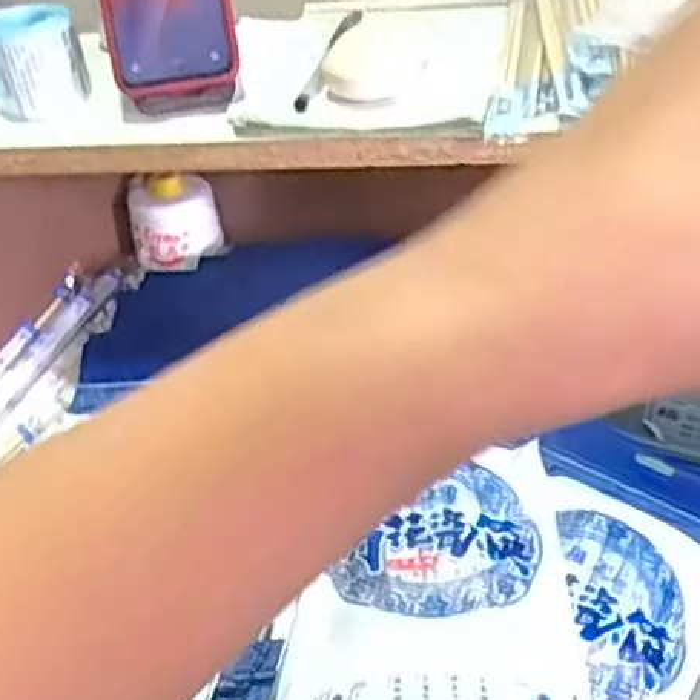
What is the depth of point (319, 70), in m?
0.626
